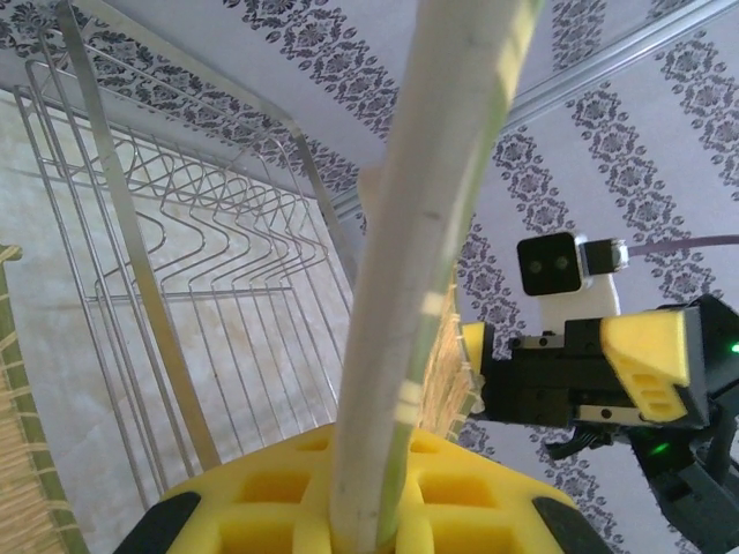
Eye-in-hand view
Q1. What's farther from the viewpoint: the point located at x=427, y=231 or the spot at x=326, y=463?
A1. The spot at x=326, y=463 is the more distant one.

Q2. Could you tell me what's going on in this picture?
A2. A yellow gripper is close to a pale pole-like object, with a metal wire rack on the left, a black and yellow robot arm on the right, and patterned wallpaper behind.

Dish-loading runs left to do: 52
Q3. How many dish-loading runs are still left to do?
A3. There are 52 dish-loading runs left to do.

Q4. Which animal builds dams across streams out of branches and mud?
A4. The beaver

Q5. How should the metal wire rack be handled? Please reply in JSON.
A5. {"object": "metal wire rack", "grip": "hold it by the sturdy outer frame", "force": "gentle but firm", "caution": "avoid bending the thin wires or snagging on them"}

